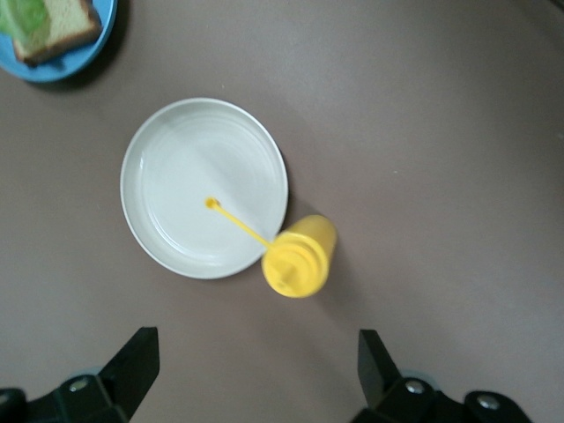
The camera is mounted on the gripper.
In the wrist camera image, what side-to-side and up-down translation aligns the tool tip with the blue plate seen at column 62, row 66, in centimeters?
25.8 centimetres to the left, 20.8 centimetres up.
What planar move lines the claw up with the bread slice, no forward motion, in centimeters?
23.0 centimetres to the left, 24.9 centimetres up.
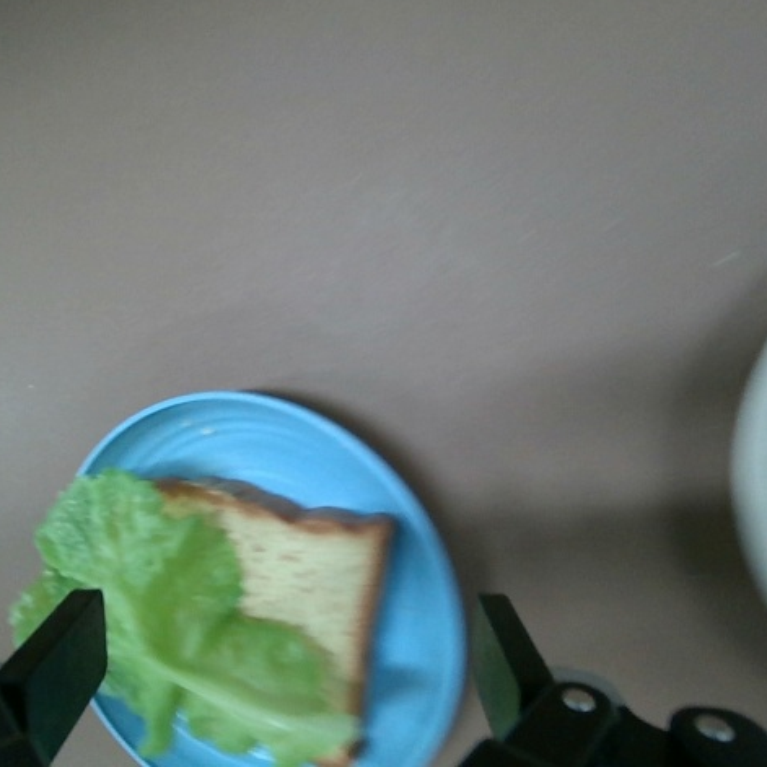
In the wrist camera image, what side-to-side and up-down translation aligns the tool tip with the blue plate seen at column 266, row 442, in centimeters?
2.0 centimetres to the left, 1.7 centimetres up.
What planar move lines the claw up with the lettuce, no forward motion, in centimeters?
2.5 centimetres to the left, 7.6 centimetres down.
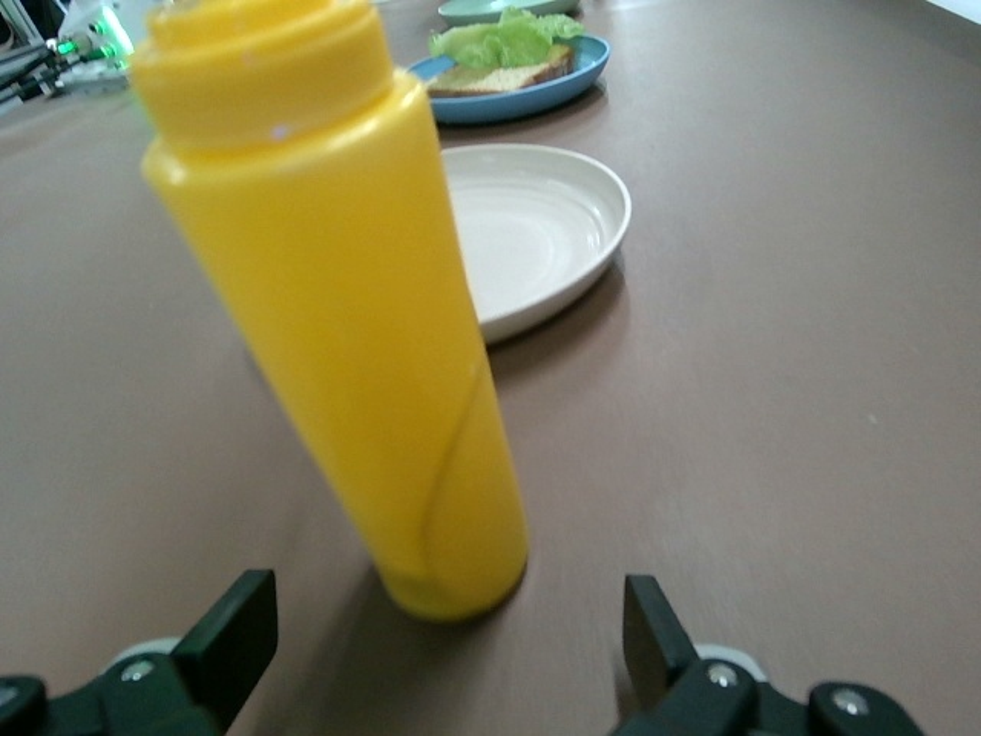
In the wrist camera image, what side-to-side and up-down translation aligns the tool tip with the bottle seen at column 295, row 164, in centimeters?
1.7 centimetres to the left, 9.7 centimetres up.
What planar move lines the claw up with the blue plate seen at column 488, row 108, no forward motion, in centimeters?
0.9 centimetres to the right, 23.0 centimetres up.
